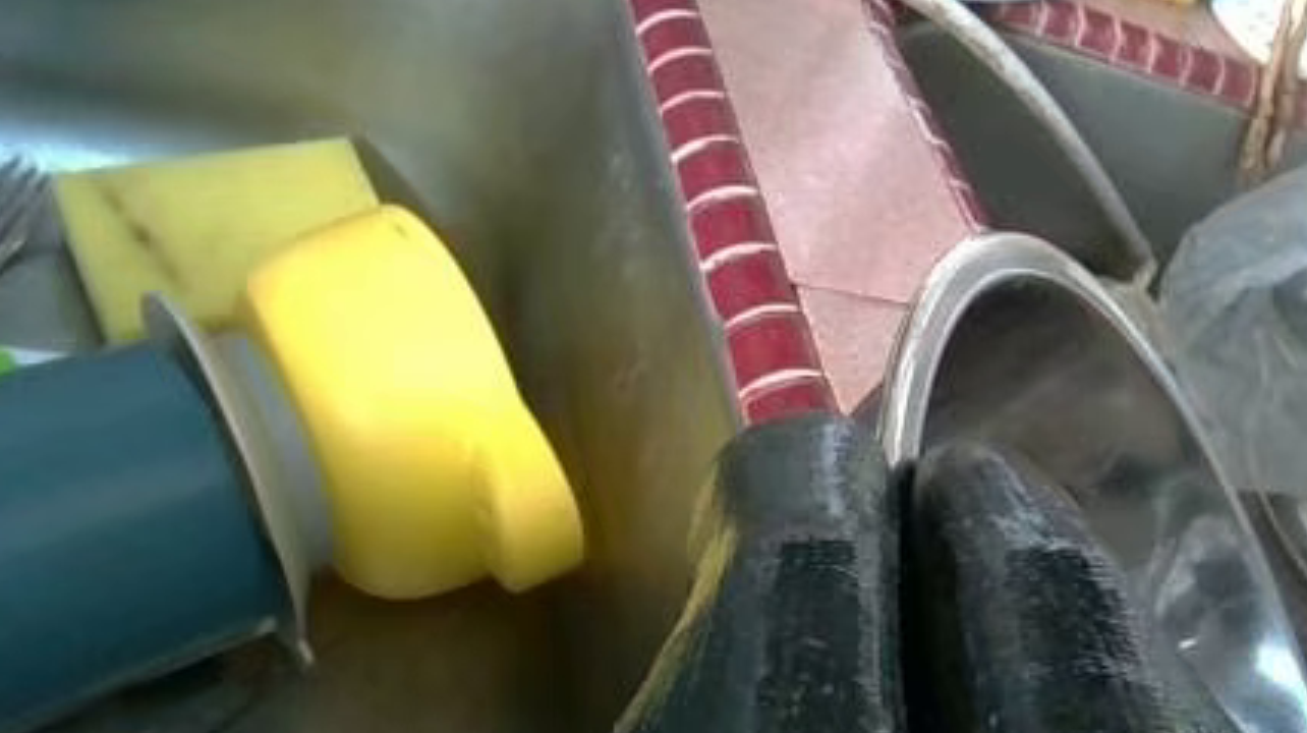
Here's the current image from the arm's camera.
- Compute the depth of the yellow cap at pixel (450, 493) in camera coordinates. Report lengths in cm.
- Estimated at 29.3 cm.
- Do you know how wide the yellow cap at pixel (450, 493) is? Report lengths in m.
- Somewhere near 0.049 m.
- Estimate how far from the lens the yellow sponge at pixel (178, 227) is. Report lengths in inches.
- 14.8 in from the camera.
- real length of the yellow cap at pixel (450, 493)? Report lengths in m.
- Looks like 0.097 m.
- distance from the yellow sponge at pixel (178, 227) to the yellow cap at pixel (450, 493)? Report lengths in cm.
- The distance is about 15.4 cm.
